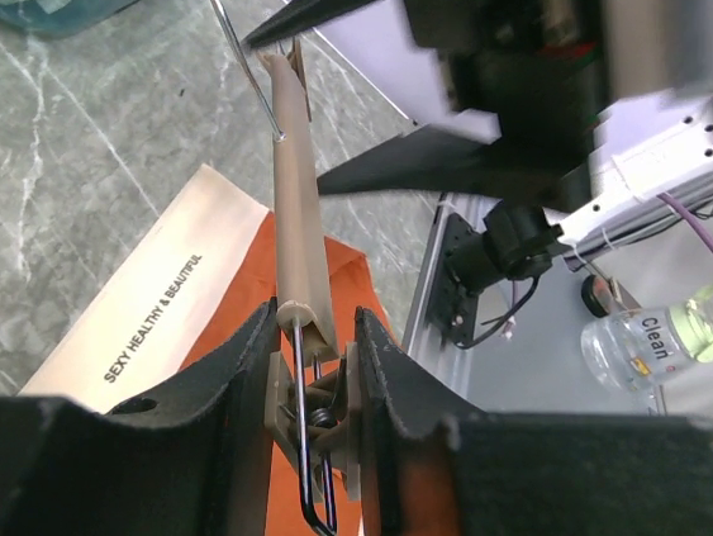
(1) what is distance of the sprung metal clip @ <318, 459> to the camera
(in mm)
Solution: 121 mm
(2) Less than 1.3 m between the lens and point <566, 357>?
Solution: yes
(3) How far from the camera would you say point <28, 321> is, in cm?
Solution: 30.8 cm
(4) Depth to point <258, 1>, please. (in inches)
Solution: 25.3 in
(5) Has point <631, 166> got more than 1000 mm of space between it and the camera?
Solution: no
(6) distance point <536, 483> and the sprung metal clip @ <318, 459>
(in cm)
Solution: 9.9 cm
